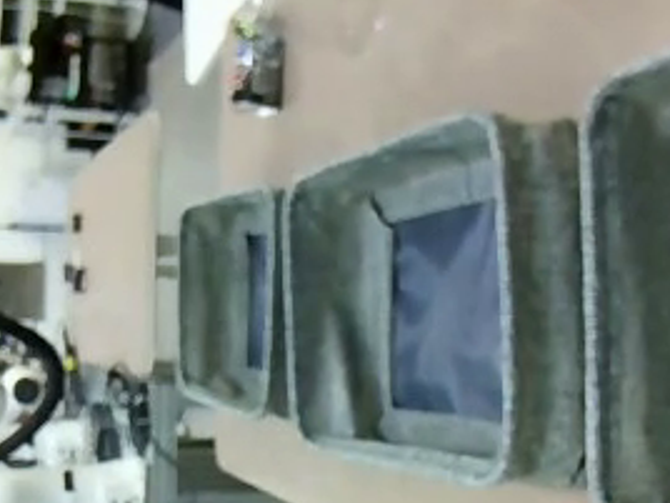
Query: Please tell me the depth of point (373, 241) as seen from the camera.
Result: Approx. 0.770 m
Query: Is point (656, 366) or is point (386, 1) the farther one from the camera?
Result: Point (386, 1)
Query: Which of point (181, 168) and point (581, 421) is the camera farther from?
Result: Point (181, 168)
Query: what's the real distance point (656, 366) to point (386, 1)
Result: Approx. 0.480 m
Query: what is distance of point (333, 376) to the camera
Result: Approx. 0.752 m
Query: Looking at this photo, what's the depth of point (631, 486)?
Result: Approx. 0.417 m
